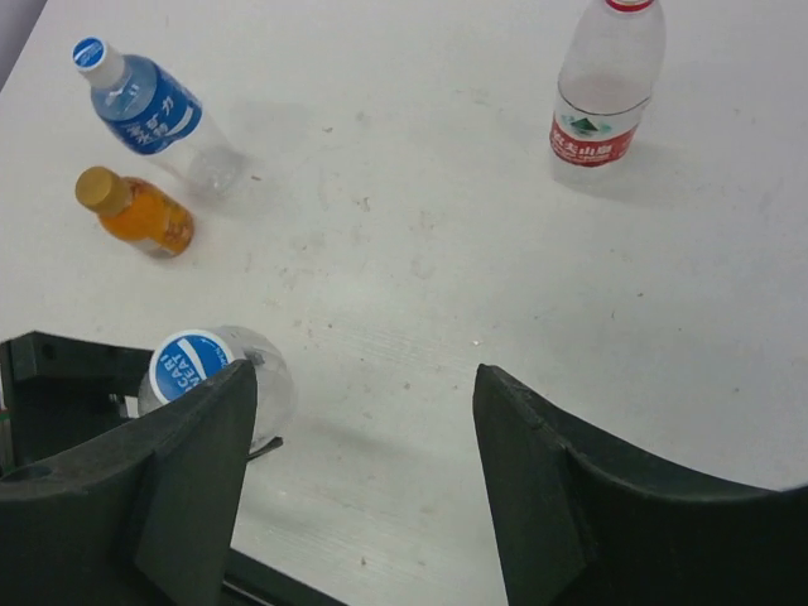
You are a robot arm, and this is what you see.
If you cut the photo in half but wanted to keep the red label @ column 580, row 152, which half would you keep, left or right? right
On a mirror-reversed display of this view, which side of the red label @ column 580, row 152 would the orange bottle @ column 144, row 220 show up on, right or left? right
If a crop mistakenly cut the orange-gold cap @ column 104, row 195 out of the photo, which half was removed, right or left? left
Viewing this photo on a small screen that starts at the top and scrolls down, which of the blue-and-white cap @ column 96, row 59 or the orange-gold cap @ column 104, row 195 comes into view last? the orange-gold cap
